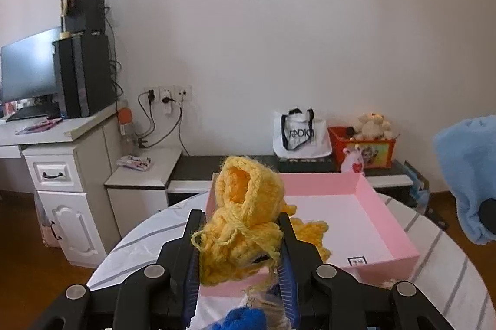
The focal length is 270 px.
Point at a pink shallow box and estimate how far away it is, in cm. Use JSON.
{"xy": [365, 238], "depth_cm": 41.6}
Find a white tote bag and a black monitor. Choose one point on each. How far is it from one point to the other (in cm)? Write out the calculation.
White tote bag: pixel (299, 136), depth ≈ 147.8 cm
Black monitor: pixel (27, 60), depth ≈ 126.5 cm
Gap in the image plane ≈ 177.8 cm
Depth gap = 147.8 - 126.5 = 21.3 cm
Straight-line distance = √(gap in the image plane² + depth gap²) = √(177.8² + 21.3²) = 179.1 cm
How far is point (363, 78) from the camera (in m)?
1.54
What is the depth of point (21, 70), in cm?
128.6
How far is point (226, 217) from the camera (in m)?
0.10
